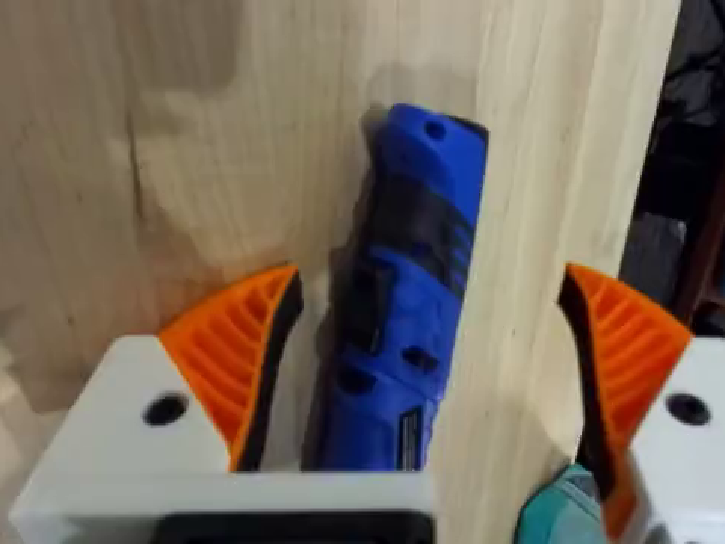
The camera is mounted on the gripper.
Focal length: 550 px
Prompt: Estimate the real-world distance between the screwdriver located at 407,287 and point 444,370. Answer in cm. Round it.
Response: 5 cm

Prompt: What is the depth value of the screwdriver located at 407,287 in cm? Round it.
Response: 19 cm

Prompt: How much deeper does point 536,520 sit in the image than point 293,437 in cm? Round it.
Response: 18 cm

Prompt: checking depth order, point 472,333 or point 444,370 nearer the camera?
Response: Point 444,370

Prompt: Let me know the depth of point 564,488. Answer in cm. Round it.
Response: 42 cm

